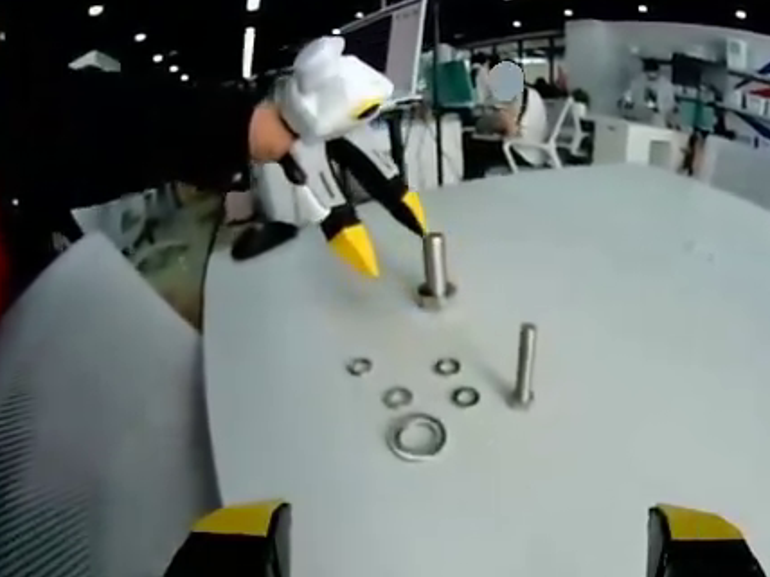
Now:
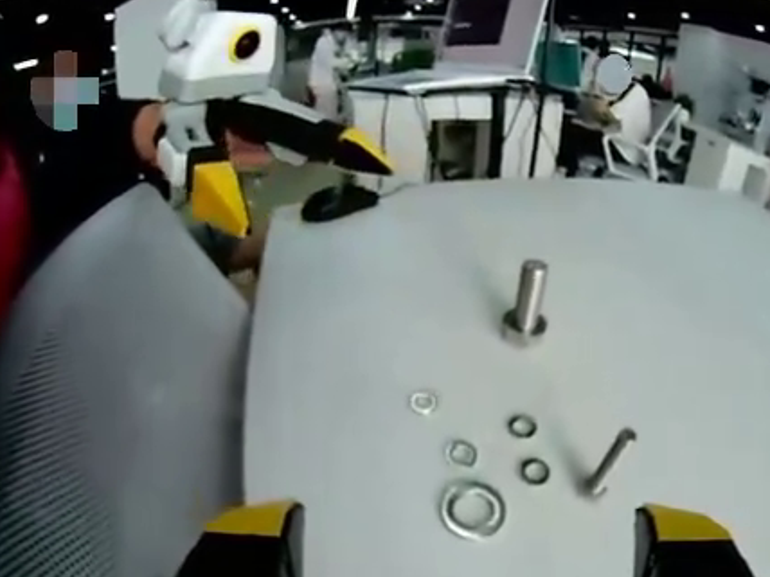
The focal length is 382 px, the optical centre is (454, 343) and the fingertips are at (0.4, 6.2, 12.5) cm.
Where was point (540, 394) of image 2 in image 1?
[460, 340]
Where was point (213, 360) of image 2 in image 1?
[172, 384]
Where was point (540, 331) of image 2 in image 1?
[452, 293]
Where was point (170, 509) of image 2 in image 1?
[146, 510]
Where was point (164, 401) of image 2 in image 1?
[133, 426]
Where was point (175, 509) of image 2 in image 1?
[151, 509]
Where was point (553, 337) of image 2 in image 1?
[464, 297]
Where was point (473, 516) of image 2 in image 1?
[418, 442]
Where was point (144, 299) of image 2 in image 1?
[111, 328]
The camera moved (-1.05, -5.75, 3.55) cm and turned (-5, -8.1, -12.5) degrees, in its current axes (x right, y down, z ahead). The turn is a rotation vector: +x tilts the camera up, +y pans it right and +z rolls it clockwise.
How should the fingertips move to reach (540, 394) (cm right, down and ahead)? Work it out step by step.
In image 1: (460, 340)
Lens distortion: small
Corrected for the turn = (460, 340) rotated by (5, 8.1, 12.5) degrees = (518, 314)
Disparity in y = 314 − 394 = -80 px
Pixels from centre = 314 − 343 = -29 px
Depth = (focal length × move down − pixels from centre × move ahead) / disparity = (382 × (-5.75) − (-29) × 3.55) / (-80) = (-2196.5 − (-102.95)) / (-80) = -2093.55 / (-80) = 26.2 cm
Right of the camera ≈ 6.1 cm
Down from the camera ≈ 3.6 cm
From the fingertips = (right, down, depth) − fingertips = (6.1, 3.6, 26.2) − (0.4, 6.2, 12.5) = (5.7, -2.6, 13.7) cm
Would the fingertips close on that exact spot? no
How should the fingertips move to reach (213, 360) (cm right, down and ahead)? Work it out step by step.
In image 1: (172, 384)
Lens distortion: too large to triangulate
Depth by eye ≈ 25.8 cm
Right of the camera ≈ -19.0 cm
Down from the camera ≈ 1.3 cm
From the fingertips = (right, down, depth) − fingertips = (-19.0, 1.3, 25.8) − (0.4, 6.2, 12.5) = (-19.4, -4.9, 13.3) cm
Would the fingertips close on that exact spot? no
